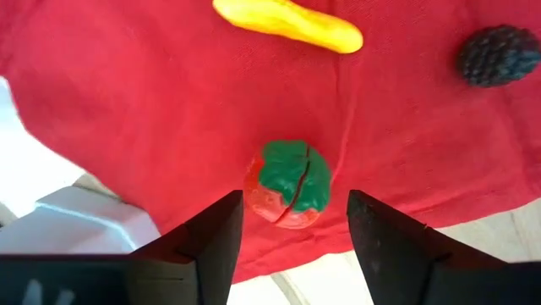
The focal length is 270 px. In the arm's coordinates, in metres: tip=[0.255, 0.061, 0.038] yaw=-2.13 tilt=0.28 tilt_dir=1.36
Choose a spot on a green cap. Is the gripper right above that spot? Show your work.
Green cap: pixel (287, 184)
Spot straight below the gripper: (301, 193)
Error right in the image ≈ -0.006 m
Error up in the image ≈ 0.003 m
Image right, in the arm's axes = (cos(yaw), sin(yaw)) = (cos(-2.13), sin(-2.13)) = (-0.531, -0.848)
Image up, in the arm's axes = (-sin(yaw), cos(yaw)) = (0.848, -0.531)
Move = error right * image right + error up * image up = -0.006 * (-0.531, -0.848) + 0.003 * (0.848, -0.531) = (0.006, 0.003) m
Goal = tip + move = (0.255, 0.061) + (0.006, 0.003) = (0.261, 0.064) m
Length of the move = sqrt(0.006^2 + 0.003^2) = 0.007 m
Lined up (within 0.02 m)? 0.007 < 0.02, so yes
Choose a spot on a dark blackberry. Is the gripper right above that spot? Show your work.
Dark blackberry: pixel (499, 55)
Spot straight below the gripper: (301, 193)
Error right in the image ≈ 0.064 m
Error up in the image ≈ 0.056 m
Image right, in the arm's axes = (cos(yaw), sin(yaw)) = (cos(-2.13), sin(-2.13)) = (-0.531, -0.848)
Image up, in the arm's axes = (-sin(yaw), cos(yaw)) = (0.848, -0.531)
Move = error right * image right + error up * image up = 0.064 * (-0.531, -0.848) + 0.056 * (0.848, -0.531) = (0.014, -0.084) m
Goal = tip + move = (0.255, 0.061) + (0.014, -0.084) = (0.269, -0.023) m
Length of the move = sqrt(0.014^2 + (-0.084)^2) = 0.085 m
Lined up (within 0.02 m)? 0.085 >= 0.02, so no
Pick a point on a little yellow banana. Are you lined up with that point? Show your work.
Little yellow banana: pixel (288, 24)
Spot straight below the gripper: (301, 193)
Error right in the image ≈ -0.013 m
Error up in the image ≈ 0.065 m
Image right, in the arm's axes = (cos(yaw), sin(yaw)) = (cos(-2.13), sin(-2.13)) = (-0.531, -0.848)
Image up, in the arm's axes = (-sin(yaw), cos(yaw)) = (0.848, -0.531)
Move = error right * image right + error up * image up = -0.013 * (-0.531, -0.848) + 0.065 * (0.848, -0.531) = (0.062, -0.023) m
Goal = tip + move = (0.255, 0.061) + (0.062, -0.023) = (0.317, 0.038) m
Length of the move = sqrt(0.062^2 + (-0.023)^2) = 0.066 m
Lined up (within 0.02 m)? 0.066 >= 0.02, so no
